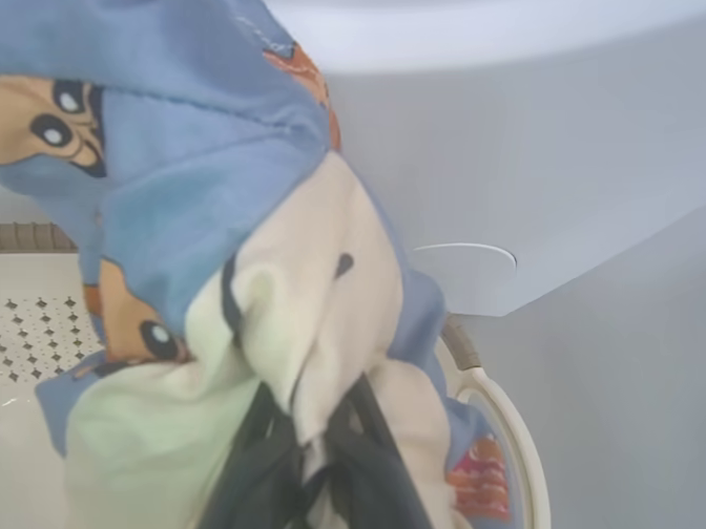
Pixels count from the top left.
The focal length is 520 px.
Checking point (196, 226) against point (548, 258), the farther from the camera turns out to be point (548, 258).
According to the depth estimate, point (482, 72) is 7.7 inches from the camera.
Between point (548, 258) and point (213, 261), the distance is 11.9 inches.
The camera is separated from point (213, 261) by 3.4 inches.
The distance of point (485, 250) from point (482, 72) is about 5.9 inches.
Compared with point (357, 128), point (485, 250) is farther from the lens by 4.4 inches.
